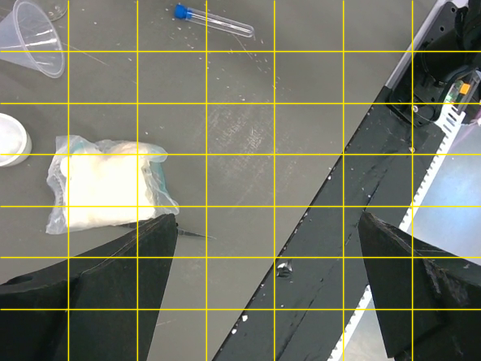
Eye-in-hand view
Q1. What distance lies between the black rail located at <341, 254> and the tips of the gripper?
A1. 25.3 cm

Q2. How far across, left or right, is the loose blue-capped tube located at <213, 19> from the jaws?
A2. Left by 6.1 cm

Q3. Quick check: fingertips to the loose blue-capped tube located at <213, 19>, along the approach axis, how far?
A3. 28.7 cm

